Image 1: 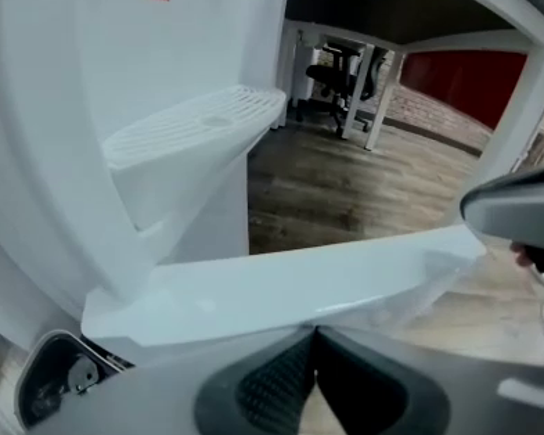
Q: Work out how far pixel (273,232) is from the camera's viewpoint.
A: 0.685 metres
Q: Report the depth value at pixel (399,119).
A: 1.978 metres
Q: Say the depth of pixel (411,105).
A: 1.826 metres
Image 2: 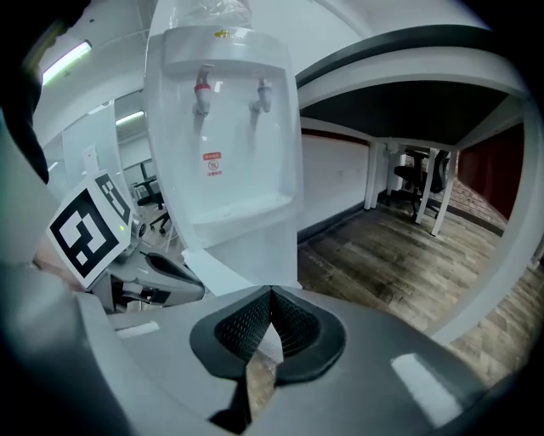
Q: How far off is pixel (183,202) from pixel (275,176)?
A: 0.207 metres
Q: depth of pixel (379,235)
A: 0.782 metres
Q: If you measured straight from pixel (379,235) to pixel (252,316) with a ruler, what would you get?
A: 1.061 metres
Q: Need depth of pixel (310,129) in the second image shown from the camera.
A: 0.583 metres
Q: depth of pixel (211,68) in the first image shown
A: 0.156 metres
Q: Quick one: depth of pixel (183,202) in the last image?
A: 0.197 metres
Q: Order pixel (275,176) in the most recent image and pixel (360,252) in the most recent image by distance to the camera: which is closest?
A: pixel (275,176) in the most recent image
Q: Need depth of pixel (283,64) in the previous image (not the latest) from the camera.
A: 1.161 metres
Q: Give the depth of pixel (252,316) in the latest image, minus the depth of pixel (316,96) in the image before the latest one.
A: -1.989 metres
